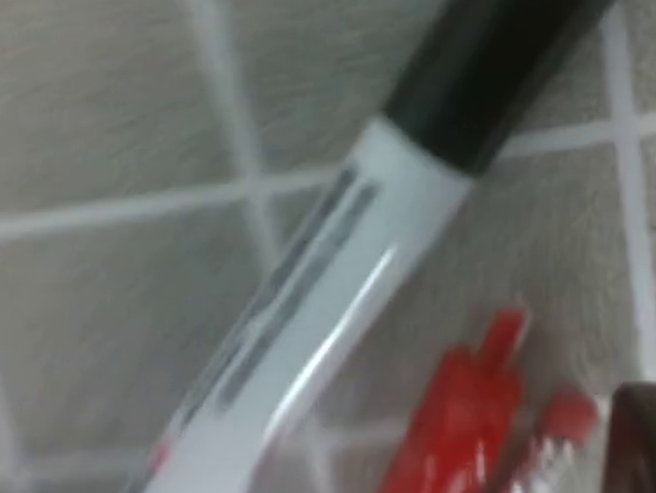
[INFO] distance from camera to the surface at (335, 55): 14.6 centimetres
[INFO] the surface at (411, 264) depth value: 14.6 centimetres
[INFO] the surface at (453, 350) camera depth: 15.7 centimetres
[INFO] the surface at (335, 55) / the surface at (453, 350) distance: 4.7 centimetres
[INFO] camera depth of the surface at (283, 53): 14.7 centimetres
